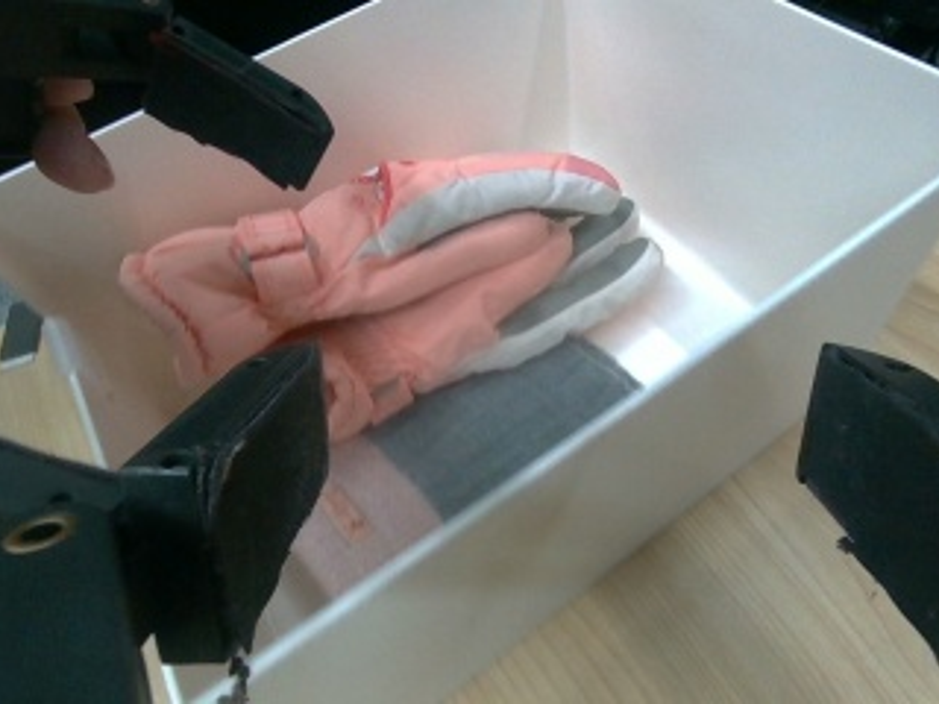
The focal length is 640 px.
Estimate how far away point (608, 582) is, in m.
0.262
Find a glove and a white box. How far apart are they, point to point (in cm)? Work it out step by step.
Glove: at (347, 256), depth: about 24.2 cm
White box: at (796, 148), depth: about 24.9 cm
Offset in the image plane: about 17.9 cm
Depth offset = 24.9 - 24.2 = 0.7 cm
Total distance = sqrt(offset in the image plane^2 + depth offset^2) = sqrt(17.9^2 + 0.7^2) = 17.9 cm
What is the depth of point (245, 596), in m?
0.069
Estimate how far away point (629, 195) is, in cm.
36.4
